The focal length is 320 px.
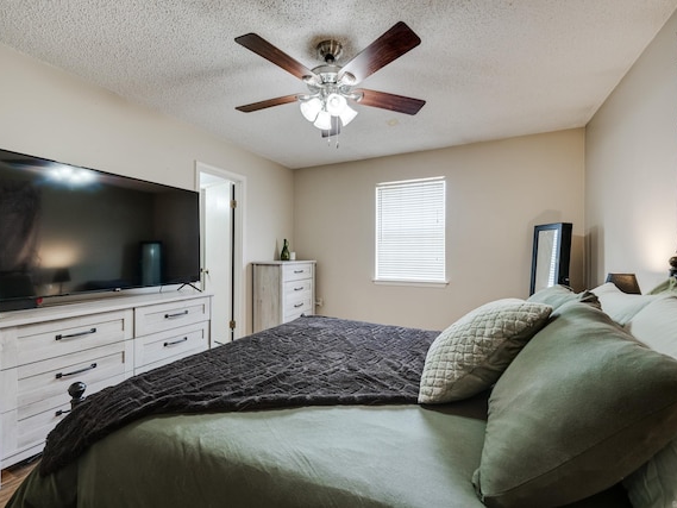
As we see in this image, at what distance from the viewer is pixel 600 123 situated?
2821 mm

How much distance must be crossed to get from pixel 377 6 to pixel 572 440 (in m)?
1.96

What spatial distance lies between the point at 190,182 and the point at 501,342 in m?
3.09

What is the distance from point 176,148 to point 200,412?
2758mm

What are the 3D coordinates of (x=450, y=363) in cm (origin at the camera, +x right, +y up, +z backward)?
(39, -38, -112)

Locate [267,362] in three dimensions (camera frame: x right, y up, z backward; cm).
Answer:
(-34, -51, -149)

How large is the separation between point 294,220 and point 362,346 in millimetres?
3255

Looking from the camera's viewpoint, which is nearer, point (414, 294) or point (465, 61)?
point (465, 61)

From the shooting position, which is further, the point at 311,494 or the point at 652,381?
the point at 311,494

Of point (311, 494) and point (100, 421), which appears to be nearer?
point (311, 494)

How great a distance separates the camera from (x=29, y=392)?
1.68 meters

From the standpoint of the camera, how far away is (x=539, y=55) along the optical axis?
6.85 feet

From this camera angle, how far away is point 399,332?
2082 mm

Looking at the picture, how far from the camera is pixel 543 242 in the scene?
10.7 feet

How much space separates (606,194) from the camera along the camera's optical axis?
2.70 meters

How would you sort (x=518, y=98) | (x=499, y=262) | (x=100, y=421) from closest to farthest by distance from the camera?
(x=100, y=421), (x=518, y=98), (x=499, y=262)

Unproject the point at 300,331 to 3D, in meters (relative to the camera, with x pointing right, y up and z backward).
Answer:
(-0.25, -0.51, -2.07)

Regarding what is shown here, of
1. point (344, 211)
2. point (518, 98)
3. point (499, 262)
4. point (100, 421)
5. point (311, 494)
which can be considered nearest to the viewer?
point (311, 494)

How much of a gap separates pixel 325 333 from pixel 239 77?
1910mm

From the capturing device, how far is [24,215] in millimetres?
1807

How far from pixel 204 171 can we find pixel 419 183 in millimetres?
2535

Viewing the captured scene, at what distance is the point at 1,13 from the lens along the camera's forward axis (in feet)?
5.46

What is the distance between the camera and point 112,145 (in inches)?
99.2
